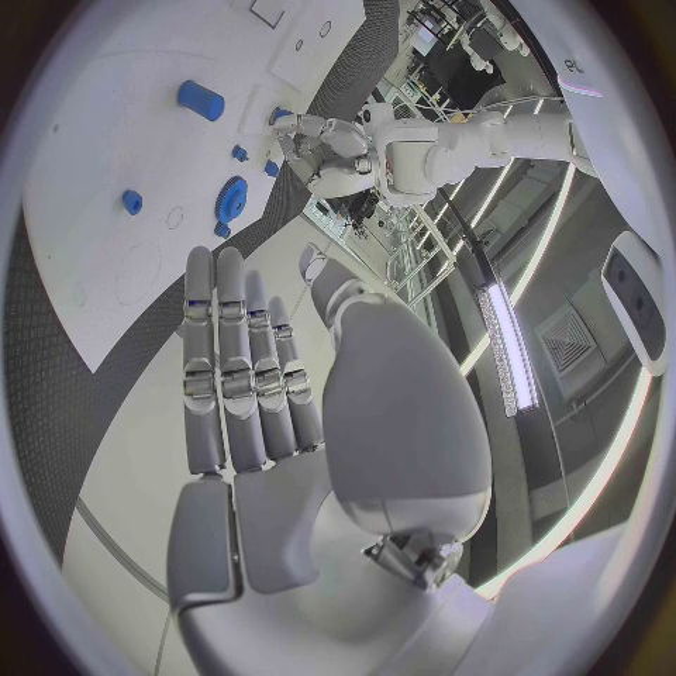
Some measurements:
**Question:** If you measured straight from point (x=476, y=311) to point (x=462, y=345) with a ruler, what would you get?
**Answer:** 0.440 m

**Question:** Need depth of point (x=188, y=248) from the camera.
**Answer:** 0.213 m

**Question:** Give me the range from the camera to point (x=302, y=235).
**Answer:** 1.305 m

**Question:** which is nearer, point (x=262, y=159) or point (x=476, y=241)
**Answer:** point (x=262, y=159)

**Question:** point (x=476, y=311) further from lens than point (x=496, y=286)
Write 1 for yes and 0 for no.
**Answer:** 1

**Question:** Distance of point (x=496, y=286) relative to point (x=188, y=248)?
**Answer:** 0.845 m

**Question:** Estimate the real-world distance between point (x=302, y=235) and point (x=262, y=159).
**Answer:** 1.118 m

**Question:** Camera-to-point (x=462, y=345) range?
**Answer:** 2.338 m

